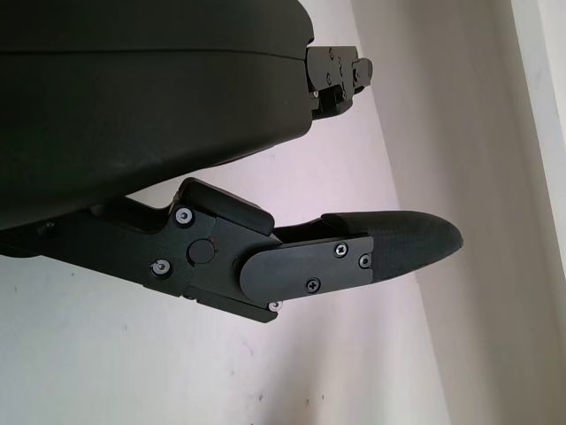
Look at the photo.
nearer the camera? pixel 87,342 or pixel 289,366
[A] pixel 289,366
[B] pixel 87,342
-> [B]
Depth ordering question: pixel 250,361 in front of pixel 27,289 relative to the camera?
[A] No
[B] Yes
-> [A]
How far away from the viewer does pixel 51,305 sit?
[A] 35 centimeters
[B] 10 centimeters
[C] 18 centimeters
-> [B]
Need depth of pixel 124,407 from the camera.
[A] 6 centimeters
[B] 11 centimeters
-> [B]
